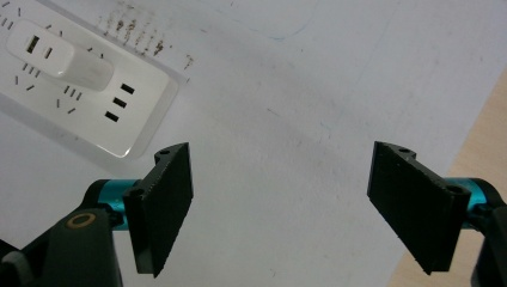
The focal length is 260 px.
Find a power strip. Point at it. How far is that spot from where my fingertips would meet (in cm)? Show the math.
Where the fingertips would meet: pixel (273, 158), depth ≈ 11.2 cm
Power strip: pixel (101, 92), depth ≈ 22.7 cm
Ahead = object depth - fingertip depth = 22.7 - 11.2 = 11.5 cm
Right of the fingertips ≈ -14.3 cm
Down from the fingertips ≈ -5.1 cm
Distance = √(ahead² + right² + down²) = √(11.5² + (-14.3)² + (-5.1)²) = 19.0 cm
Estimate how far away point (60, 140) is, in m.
0.26
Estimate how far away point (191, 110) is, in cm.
25.6
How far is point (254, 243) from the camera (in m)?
0.25
